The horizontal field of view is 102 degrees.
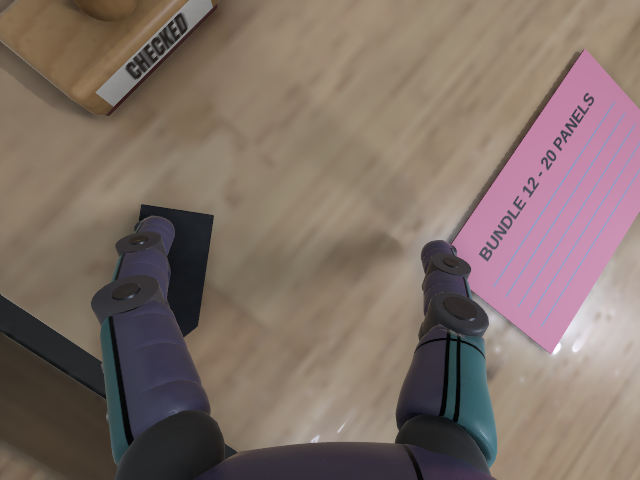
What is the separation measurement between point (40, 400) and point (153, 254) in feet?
0.354

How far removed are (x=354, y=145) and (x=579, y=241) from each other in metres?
0.121

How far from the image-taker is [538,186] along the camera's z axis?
12.1cm

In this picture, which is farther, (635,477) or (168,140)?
(635,477)

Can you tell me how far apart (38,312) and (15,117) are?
0.220ft

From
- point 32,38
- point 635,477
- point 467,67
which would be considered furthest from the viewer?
point 635,477

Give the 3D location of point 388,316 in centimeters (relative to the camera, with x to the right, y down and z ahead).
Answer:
(3.0, 3.3, 11.3)

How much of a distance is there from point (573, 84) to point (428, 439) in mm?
170

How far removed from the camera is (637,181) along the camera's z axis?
0.430ft

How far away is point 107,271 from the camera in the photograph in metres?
0.093

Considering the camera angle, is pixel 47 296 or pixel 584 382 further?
pixel 584 382

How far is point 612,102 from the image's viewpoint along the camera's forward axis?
127 millimetres

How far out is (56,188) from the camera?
0.295 ft

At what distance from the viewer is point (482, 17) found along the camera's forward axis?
0.382ft

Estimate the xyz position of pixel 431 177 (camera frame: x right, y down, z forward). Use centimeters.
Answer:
(4.9, -2.8, 11.4)

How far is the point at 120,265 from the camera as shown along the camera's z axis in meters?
0.061

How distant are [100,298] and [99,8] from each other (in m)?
0.082

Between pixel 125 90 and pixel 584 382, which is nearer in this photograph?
pixel 125 90

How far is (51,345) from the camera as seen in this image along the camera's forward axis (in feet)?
0.434

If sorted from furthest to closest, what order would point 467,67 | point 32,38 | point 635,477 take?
point 635,477 > point 467,67 > point 32,38

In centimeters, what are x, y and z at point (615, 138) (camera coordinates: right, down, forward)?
(14.7, -5.0, 12.8)

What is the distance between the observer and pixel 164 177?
3.77 inches

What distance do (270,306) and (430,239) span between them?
0.247 feet
